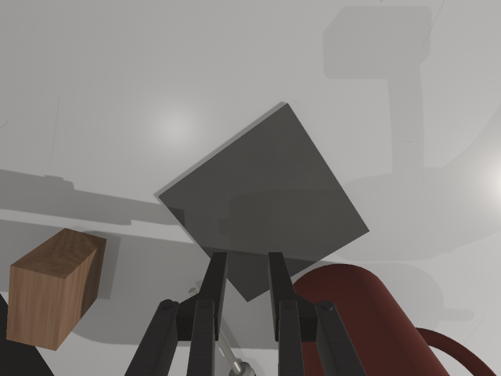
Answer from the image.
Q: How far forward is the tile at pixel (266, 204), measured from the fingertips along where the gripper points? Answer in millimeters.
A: It's 35 mm.
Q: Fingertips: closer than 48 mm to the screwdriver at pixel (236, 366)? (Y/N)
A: N
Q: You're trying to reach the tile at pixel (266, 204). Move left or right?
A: Looks like right.
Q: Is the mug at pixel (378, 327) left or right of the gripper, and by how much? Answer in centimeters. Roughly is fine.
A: 7 cm right to line up with the mug at pixel (378, 327).
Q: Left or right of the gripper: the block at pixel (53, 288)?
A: Left, no doubt.
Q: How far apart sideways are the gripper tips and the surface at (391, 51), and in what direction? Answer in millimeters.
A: From here, 79 mm right.
